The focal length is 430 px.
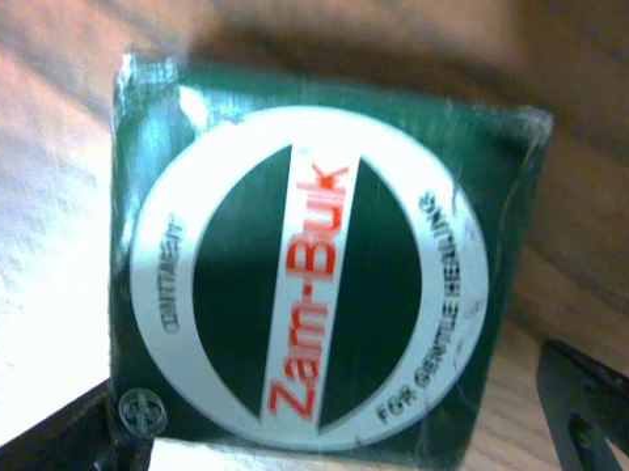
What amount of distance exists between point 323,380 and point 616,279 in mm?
69

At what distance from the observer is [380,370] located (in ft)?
0.226

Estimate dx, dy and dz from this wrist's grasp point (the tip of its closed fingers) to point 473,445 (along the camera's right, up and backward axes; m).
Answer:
(0.034, -0.017, -0.006)

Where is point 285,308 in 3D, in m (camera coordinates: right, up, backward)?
(-0.005, -0.011, -0.067)

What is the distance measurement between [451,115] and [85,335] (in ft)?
0.293

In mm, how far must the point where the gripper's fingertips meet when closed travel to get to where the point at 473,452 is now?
40

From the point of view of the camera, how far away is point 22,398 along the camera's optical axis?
4.04 inches

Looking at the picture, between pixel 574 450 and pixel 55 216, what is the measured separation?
11.4 cm

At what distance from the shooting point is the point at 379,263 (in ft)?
0.212

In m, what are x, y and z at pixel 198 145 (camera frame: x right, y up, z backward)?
(-0.016, 0.013, -0.061)

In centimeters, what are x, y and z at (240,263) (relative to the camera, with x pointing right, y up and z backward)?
(-1.1, -0.4, -6.6)

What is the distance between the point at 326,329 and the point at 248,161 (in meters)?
0.028

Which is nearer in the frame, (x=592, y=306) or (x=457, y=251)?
(x=457, y=251)

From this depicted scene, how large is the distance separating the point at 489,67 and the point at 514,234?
3.5cm

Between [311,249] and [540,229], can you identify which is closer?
[311,249]

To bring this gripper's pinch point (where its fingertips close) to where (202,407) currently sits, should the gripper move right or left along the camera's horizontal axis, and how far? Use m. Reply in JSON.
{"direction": "left", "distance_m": 0.023}

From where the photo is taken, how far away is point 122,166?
64mm

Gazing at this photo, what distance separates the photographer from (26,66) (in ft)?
0.269

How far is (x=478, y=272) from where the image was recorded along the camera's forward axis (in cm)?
6.5

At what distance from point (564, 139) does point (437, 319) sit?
4.7cm

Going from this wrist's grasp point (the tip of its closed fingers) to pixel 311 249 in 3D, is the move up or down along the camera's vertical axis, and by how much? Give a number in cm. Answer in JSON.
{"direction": "up", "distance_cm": 3.2}

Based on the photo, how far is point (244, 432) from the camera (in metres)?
0.072

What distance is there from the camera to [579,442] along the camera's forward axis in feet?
0.263

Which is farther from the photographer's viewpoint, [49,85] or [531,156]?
[49,85]

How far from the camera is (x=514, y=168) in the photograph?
61mm
